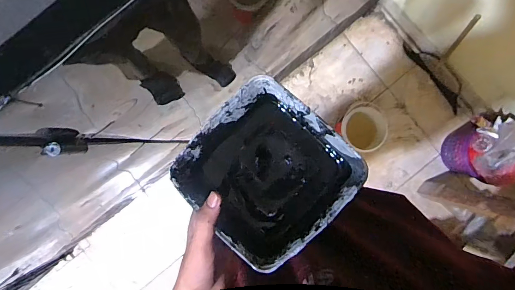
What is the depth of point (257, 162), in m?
0.339
